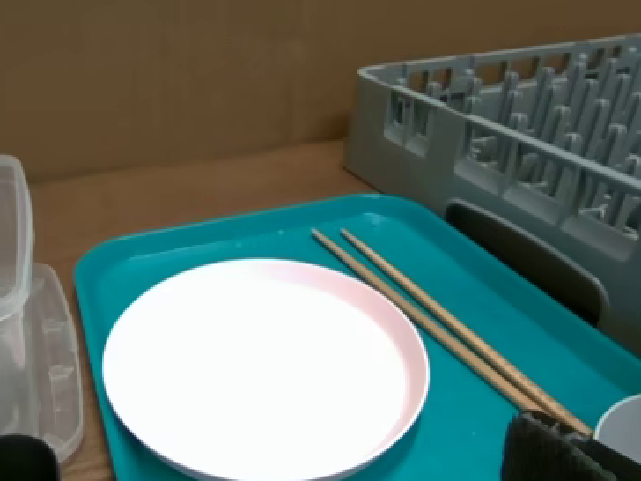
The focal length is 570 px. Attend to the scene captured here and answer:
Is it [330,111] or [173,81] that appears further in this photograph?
[330,111]

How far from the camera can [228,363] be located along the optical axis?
0.346m

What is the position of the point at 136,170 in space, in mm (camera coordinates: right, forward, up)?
(-198, 591, 76)

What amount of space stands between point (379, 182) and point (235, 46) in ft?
0.675

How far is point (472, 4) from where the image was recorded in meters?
0.705

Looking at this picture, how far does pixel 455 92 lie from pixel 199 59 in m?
0.292

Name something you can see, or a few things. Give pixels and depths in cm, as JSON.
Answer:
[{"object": "plate", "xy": [266, 365], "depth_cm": 34.8}]

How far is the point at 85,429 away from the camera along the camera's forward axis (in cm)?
29.6

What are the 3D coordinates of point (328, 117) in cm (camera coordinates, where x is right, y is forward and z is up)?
(0.7, 68.4, 14.6)

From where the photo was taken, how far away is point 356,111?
1.967 ft

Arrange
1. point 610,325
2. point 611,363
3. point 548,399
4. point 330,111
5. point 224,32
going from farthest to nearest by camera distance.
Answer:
point 330,111, point 224,32, point 610,325, point 611,363, point 548,399

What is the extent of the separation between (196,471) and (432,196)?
1.107ft

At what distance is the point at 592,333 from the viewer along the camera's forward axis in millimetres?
389

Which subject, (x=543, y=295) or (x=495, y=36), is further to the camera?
(x=495, y=36)

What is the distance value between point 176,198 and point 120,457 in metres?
0.315

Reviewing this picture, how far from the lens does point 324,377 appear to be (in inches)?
13.52

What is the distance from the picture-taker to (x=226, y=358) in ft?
1.144

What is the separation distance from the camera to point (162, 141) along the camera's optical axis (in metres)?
0.600
